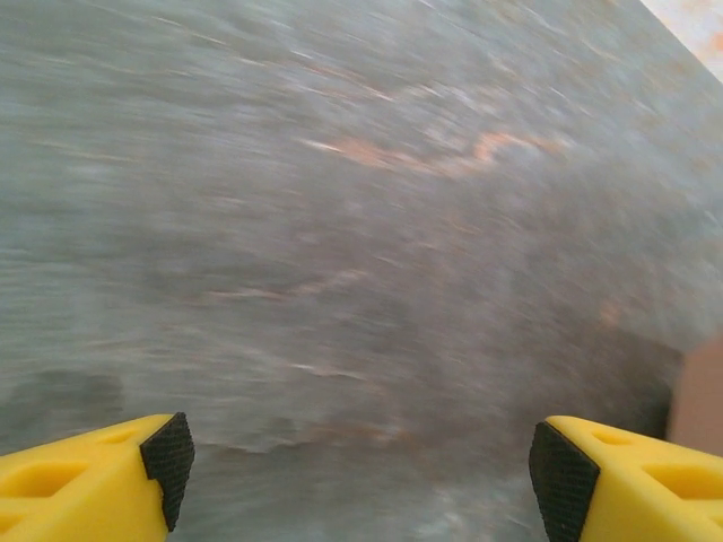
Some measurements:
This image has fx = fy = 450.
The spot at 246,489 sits 4.6 inches from the camera.
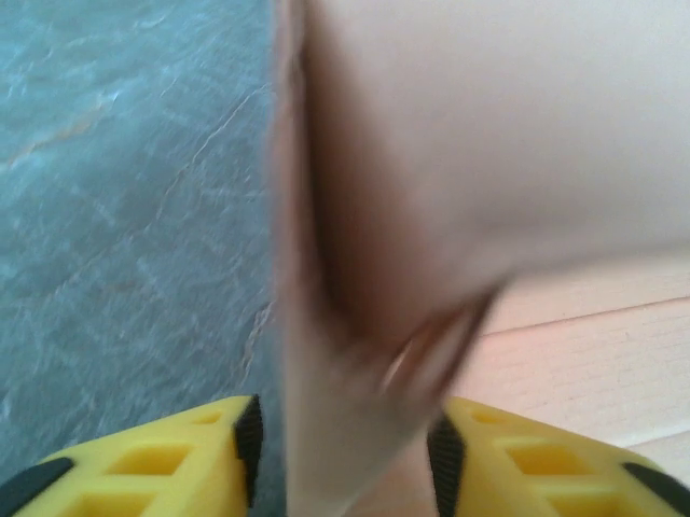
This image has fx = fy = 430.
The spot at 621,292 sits 5.5 inches from the camera.
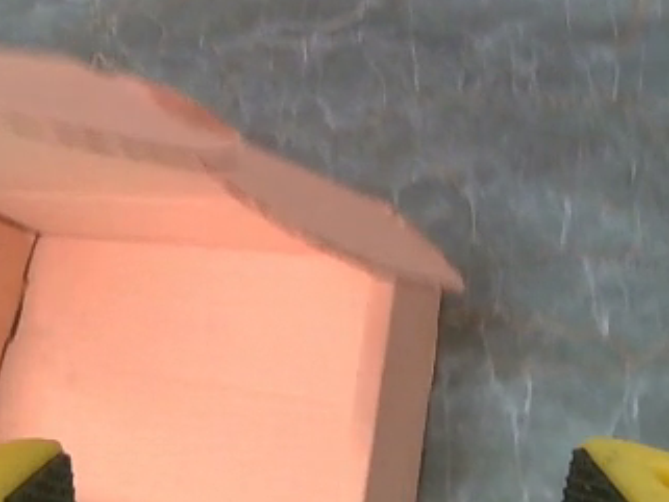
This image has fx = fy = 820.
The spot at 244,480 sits 8.9 inches from the camera.
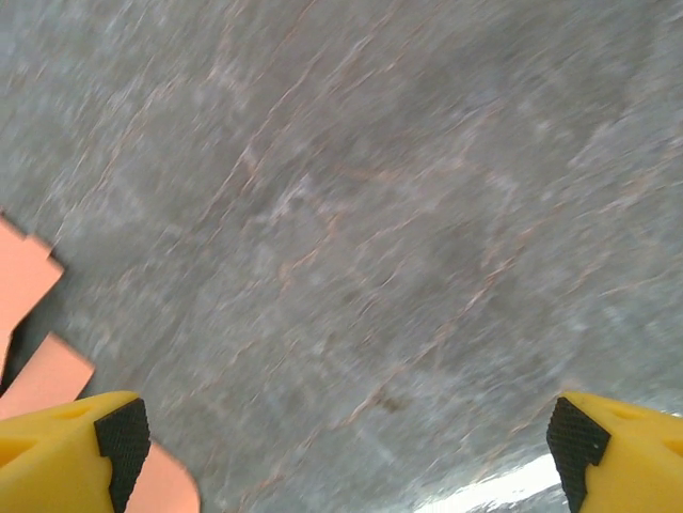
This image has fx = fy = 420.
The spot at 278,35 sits 7.6 inches from the camera.
